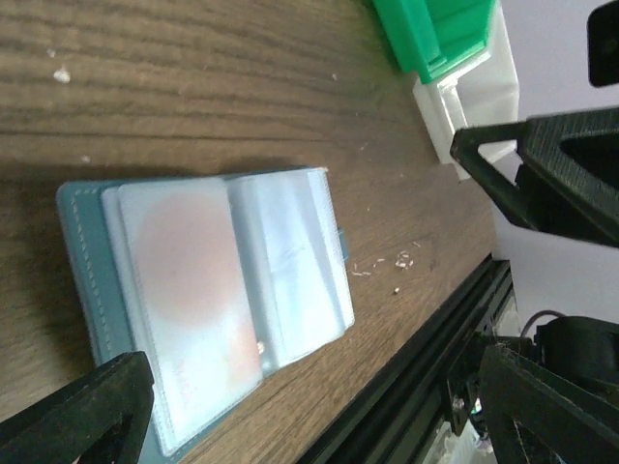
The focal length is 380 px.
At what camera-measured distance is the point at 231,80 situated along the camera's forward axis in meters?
0.201

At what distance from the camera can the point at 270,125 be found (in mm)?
221

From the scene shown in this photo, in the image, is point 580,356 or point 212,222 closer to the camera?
point 212,222

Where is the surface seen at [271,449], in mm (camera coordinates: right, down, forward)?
(-22, 111, 195)

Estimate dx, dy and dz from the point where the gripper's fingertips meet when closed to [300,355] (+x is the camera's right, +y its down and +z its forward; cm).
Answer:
(-0.7, 2.7, 10.0)

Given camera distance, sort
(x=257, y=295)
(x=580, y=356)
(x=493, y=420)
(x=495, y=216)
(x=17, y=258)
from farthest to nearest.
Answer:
1. (x=495, y=216)
2. (x=580, y=356)
3. (x=257, y=295)
4. (x=17, y=258)
5. (x=493, y=420)

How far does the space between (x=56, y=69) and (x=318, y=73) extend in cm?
17.3

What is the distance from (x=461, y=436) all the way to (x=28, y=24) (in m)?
0.466

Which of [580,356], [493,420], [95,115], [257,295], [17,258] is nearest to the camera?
[493,420]

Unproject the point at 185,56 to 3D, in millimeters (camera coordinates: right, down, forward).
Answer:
(-61, -85, 179)

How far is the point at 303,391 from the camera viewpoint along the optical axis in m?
0.219

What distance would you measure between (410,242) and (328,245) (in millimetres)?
169

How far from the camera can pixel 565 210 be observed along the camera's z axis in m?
0.207

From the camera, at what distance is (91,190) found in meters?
0.120

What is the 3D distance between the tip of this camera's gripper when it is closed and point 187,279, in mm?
73

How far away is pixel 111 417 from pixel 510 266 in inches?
29.06

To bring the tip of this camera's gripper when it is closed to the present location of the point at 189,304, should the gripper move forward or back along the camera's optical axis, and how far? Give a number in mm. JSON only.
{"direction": "forward", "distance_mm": 50}

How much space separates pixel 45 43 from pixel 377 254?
243 mm

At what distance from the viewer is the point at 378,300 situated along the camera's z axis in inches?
11.84

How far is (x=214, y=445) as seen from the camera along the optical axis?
0.168m

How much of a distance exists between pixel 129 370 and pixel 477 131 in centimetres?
18.8

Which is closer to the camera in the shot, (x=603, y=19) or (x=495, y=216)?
(x=603, y=19)

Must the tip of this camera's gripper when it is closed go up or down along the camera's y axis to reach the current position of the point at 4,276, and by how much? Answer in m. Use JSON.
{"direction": "up", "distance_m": 0.022}

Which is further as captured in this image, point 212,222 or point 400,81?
point 400,81

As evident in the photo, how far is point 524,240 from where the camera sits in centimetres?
67.6

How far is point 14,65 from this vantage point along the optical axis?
0.124 metres

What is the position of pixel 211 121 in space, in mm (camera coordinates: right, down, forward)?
(-51, -57, 187)
